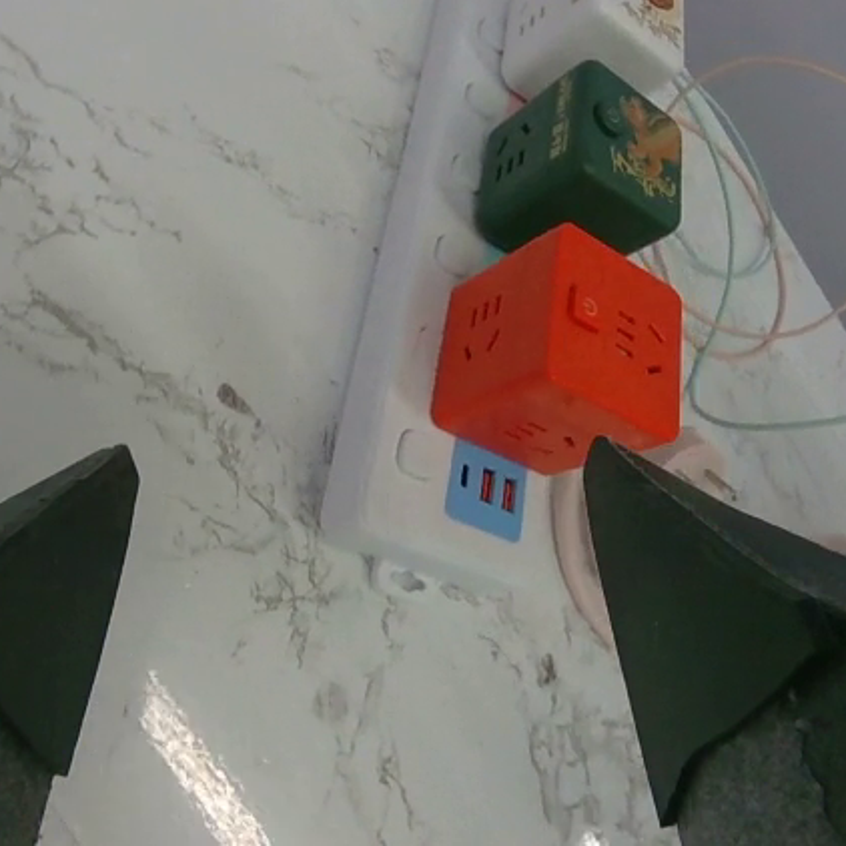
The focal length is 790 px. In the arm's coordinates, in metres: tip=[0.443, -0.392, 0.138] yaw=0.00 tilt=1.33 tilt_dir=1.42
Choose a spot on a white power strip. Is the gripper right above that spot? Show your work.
White power strip: pixel (387, 480)
Where the gripper would land: (164, 560)
Error right in the image ≈ 0.063 m
Error up in the image ≈ 0.027 m
Image right, in the arm's axes = (cos(yaw), sin(yaw)) = (cos(0.00), sin(0.00)) = (1.000, 0.000)
Image up, in the arm's axes = (-sin(yaw), cos(yaw)) = (0.000, 1.000)
Move = error right × image right + error up × image up = 0.063 × (1.000, 0.000) + 0.027 × (0.000, 1.000) = (0.063, 0.027) m
Target = tip + move = (0.443, -0.392) + (0.063, 0.027) = (0.506, -0.365) m
Distance to move = √(0.063² + 0.027²) = 0.069 m
Lined up (within 0.02 m)? 0.069 ≥ 0.02, so no
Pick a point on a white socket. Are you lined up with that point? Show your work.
White socket: pixel (602, 5)
Where the gripper would land: (164, 560)
Error right in the image ≈ 0.124 m
Error up in the image ≈ 0.211 m
Image right, in the arm's axes = (cos(yaw), sin(yaw)) = (cos(0.00), sin(0.00)) = (1.000, 0.000)
Image up, in the arm's axes = (-sin(yaw), cos(yaw)) = (0.000, 1.000)
Move = error right × image right + error up × image up = 0.124 × (1.000, 0.000) + 0.211 × (0.000, 1.000) = (0.124, 0.211) m
Target = tip + move = (0.443, -0.392) + (0.124, 0.211) = (0.567, -0.181) m
Distance to move = √(0.124² + 0.211²) = 0.245 m
Lined up (within 0.02 m)? 0.245 ≥ 0.02, so no
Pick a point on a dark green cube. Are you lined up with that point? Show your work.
Dark green cube: pixel (588, 153)
Where the gripper would land: (164, 560)
Error right in the image ≈ 0.107 m
Error up in the image ≈ 0.134 m
Image right, in the arm's axes = (cos(yaw), sin(yaw)) = (cos(0.00), sin(0.00)) = (1.000, 0.000)
Image up, in the arm's axes = (-sin(yaw), cos(yaw)) = (0.000, 1.000)
Move = error right × image right + error up × image up = 0.107 × (1.000, 0.000) + 0.134 × (0.000, 1.000) = (0.107, 0.134) m
Target = tip + move = (0.443, -0.392) + (0.107, 0.134) = (0.550, -0.258) m
Distance to move = √(0.107² + 0.134²) = 0.171 m
Lined up (within 0.02 m)? 0.171 ≥ 0.02, so no
